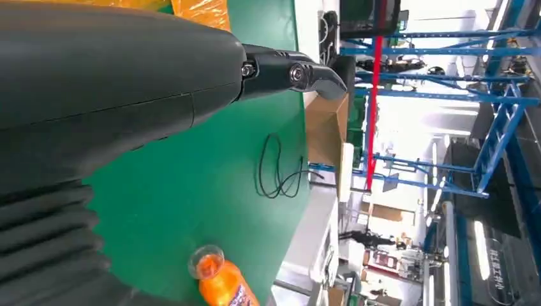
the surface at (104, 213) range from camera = 33cm
